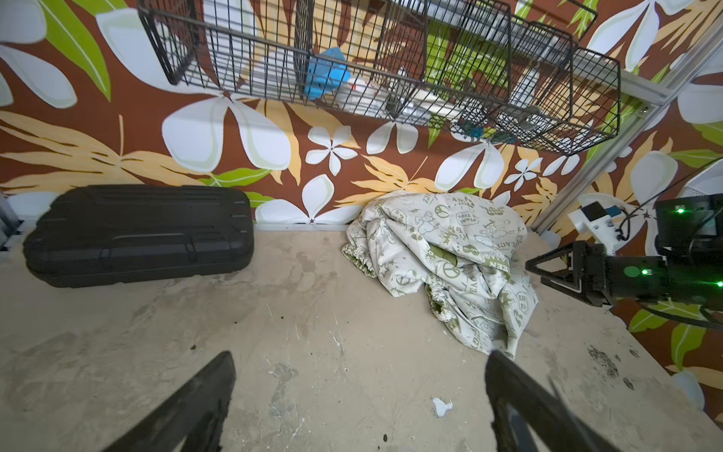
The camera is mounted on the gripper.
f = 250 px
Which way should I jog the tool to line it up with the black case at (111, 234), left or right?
left
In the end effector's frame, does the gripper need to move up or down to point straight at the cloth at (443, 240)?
down
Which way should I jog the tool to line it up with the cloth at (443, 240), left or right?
right
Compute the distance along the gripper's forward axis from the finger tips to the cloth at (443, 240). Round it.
0.34 m
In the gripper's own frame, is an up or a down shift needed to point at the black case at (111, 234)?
down
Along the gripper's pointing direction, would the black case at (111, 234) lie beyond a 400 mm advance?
no
